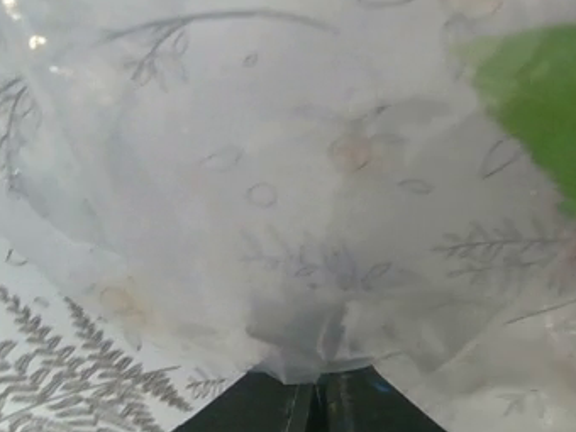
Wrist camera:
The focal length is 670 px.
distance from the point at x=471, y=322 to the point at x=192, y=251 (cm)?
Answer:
7
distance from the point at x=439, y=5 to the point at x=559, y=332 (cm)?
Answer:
7
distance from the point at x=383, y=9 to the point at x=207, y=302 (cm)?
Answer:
8
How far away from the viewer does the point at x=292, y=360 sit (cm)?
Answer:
11
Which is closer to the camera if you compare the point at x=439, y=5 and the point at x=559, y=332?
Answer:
point at x=439, y=5
